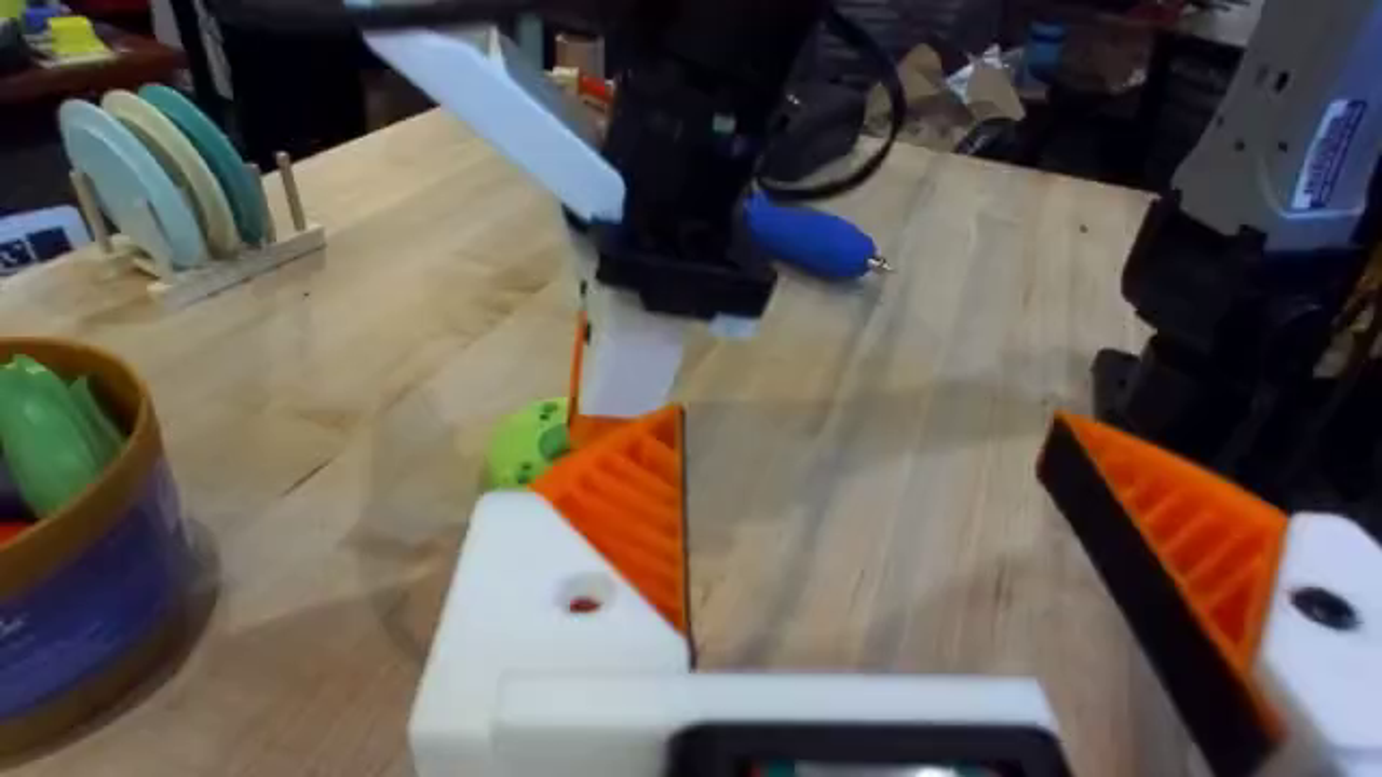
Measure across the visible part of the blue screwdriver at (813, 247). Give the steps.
Actual span ≈ 4.4 cm
Opposite edges: (805, 268), (827, 214)
Span in the image = √((827 − 805)² + (268 − 214)²) = 58 px
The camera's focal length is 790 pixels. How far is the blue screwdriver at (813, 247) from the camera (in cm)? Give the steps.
Depth = focal length × actual span ÷ span in the image = 790 × 4.4 ÷ 58 = 59.9 cm
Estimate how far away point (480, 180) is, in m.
0.73
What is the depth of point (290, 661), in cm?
31.6
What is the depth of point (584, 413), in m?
0.31
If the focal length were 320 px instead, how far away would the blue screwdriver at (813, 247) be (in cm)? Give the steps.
Depth = focal length × actual span ÷ span in the image = 320 × 4.4 ÷ 58 = 24.3 cm
